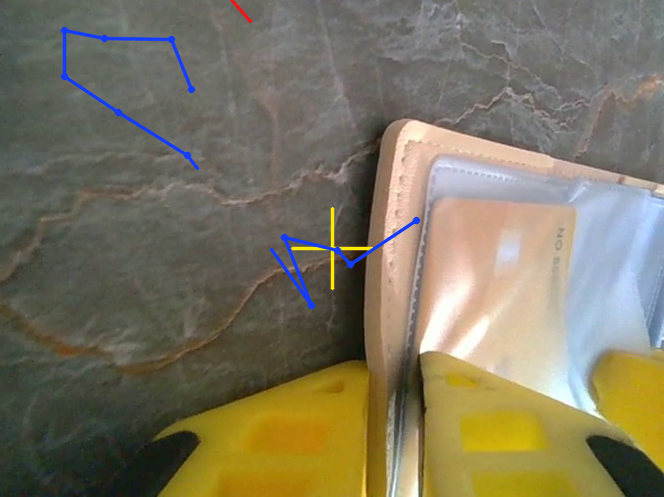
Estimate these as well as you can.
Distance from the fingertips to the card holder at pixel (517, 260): 4.5 centimetres.
